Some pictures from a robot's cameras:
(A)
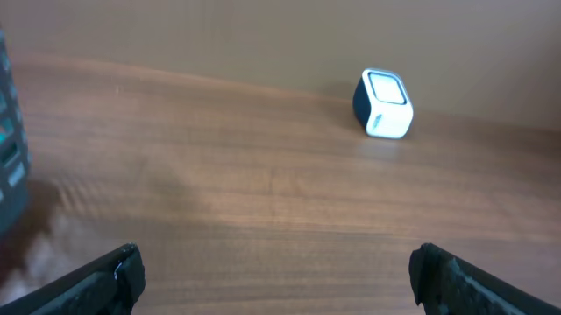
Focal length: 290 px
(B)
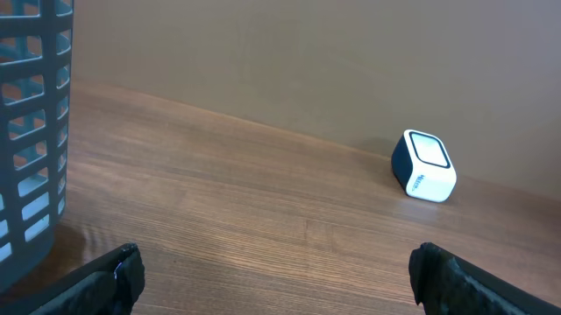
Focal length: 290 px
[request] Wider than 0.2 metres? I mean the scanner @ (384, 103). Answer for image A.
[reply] no
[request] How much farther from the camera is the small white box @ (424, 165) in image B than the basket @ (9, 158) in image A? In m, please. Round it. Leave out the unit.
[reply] 0.27
